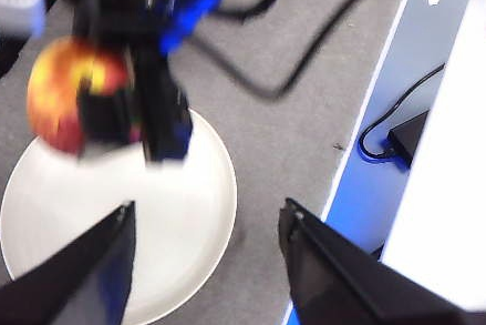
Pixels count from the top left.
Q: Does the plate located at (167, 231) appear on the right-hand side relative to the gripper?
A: No.
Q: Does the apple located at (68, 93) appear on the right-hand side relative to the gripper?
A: No.
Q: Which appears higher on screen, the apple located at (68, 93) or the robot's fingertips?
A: The apple located at (68, 93).
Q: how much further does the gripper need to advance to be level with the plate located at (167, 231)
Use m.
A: About 0.249 m.
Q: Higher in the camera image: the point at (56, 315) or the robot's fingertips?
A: The robot's fingertips.
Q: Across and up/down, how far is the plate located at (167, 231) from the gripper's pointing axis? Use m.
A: 0.035 m left, 0.163 m down.
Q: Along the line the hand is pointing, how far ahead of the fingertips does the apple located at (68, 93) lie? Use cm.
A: About 11.4 cm.
